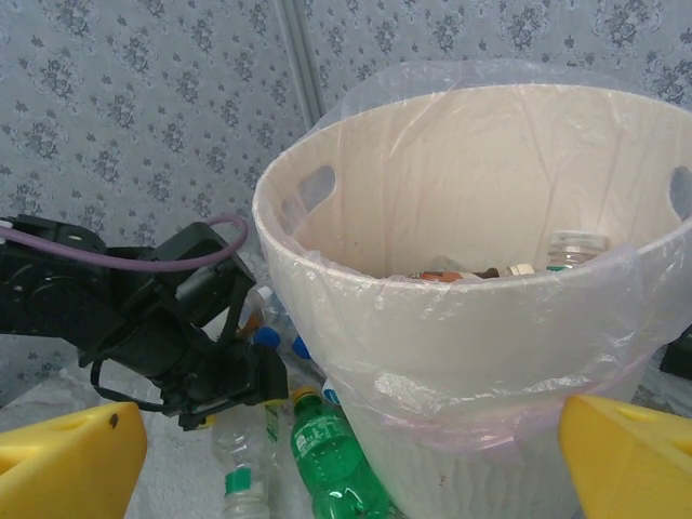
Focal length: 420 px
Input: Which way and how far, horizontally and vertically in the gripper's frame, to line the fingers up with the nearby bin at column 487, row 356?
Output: right: 55 mm and down: 35 mm
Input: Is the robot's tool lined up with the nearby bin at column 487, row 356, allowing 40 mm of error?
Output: no
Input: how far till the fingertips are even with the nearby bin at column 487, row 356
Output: 67 mm
